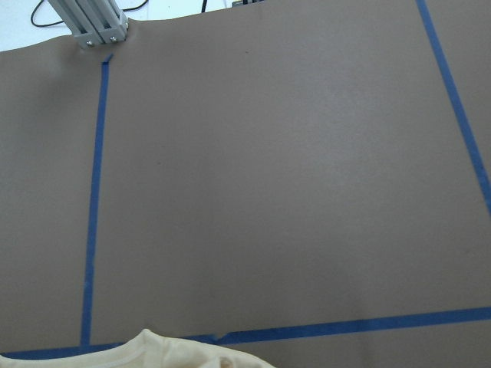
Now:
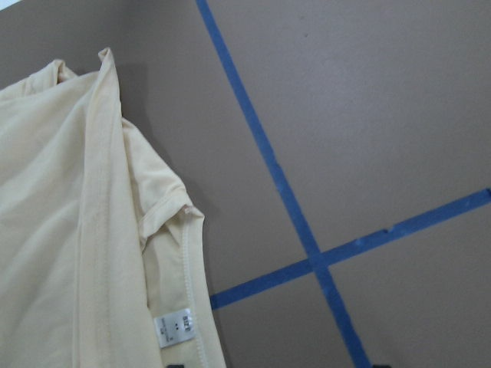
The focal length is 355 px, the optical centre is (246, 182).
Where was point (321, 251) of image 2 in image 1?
[90, 344]
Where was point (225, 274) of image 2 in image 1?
[26, 336]
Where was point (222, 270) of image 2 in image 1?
[25, 333]
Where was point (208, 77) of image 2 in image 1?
[78, 175]
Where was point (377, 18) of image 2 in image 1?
[209, 168]
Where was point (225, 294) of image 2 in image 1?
[19, 351]
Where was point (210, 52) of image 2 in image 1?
[89, 154]
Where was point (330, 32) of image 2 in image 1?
[173, 168]
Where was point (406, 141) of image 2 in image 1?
[180, 277]
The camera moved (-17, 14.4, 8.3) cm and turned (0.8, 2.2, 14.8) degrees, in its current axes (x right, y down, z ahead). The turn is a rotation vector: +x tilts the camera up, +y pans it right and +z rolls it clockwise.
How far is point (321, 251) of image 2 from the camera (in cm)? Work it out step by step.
In image 1: (90, 344)
Lens distortion: small
With the camera's turn undone = (90, 344) rotated by (-0.8, -2.2, -14.8) degrees = (121, 390)
Disparity in x = 121 - 321 = -200 px
Pixels from centre = 121 - 246 = -125 px
Depth = (focal length × move right - pixels from centre × move ahead) / disparity = (355 × (-17) - (-125) × 8.3) / (-200) = (-6035 - (-1037.5)) / (-200) = -4997.5 / (-200) = 25.0 cm
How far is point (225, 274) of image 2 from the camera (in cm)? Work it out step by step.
In image 1: (26, 336)
Lens distortion: small
With the camera's turn undone = (26, 336) rotated by (-0.8, -2.2, -14.8) degrees = (54, 400)
Disparity in x = 54 - 225 = -171 px
Pixels from centre = 54 - 246 = -192 px
Depth = (focal length × move right - pixels from centre × move ahead) / disparity = (355 × (-17) - (-192) × 8.3) / (-171) = (-6035 - (-1593.6)) / (-171) = -4441.4 / (-171) = 26.0 cm
